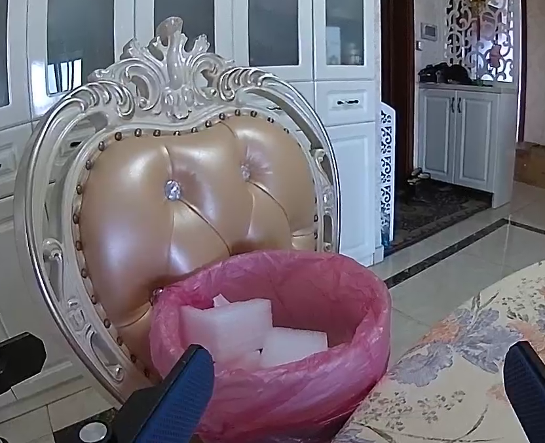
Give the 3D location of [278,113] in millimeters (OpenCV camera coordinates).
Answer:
(6, -185, 679)

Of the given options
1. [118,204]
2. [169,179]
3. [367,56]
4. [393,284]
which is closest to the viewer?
[118,204]

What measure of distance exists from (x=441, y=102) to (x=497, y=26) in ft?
2.816

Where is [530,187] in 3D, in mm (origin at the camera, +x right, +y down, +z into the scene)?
(2491, -365, 3358)

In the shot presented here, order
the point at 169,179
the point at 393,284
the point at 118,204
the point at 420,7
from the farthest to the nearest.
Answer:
the point at 420,7 → the point at 393,284 → the point at 169,179 → the point at 118,204

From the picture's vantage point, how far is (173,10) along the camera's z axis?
128.4 cm

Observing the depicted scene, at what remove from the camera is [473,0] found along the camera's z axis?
2822 mm

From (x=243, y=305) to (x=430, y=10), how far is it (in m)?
3.558

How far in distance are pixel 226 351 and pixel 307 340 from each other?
3.45 inches

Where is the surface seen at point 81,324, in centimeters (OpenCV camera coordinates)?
(-21.8, 10.7, 40.5)

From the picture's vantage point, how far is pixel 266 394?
298mm

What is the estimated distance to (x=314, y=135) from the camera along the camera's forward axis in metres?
0.700

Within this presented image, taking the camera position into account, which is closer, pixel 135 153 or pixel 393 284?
pixel 135 153

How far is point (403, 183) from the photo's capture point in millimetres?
3280

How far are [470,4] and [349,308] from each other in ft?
11.477

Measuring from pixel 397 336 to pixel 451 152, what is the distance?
6.998 ft

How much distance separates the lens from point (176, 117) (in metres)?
0.551

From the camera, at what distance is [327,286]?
0.482 metres

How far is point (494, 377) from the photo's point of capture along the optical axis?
0.305 metres

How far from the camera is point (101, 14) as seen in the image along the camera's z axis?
1.152 metres

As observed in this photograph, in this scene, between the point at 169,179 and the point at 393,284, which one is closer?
the point at 169,179

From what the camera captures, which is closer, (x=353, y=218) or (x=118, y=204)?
(x=118, y=204)

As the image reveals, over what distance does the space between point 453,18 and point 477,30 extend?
10.91 inches
